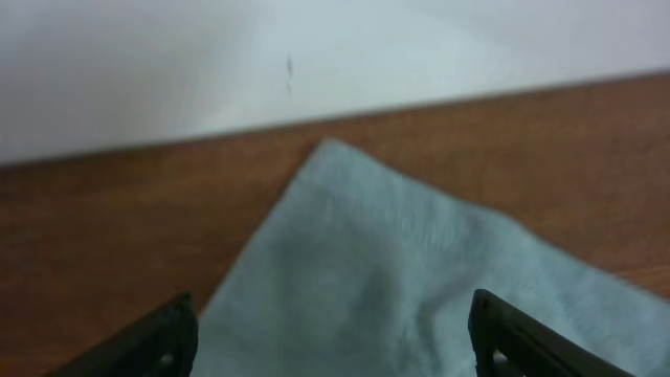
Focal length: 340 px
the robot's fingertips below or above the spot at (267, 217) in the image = below
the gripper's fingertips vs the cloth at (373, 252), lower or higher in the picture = lower
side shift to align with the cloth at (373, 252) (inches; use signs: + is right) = 0.6
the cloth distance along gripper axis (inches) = 1.6
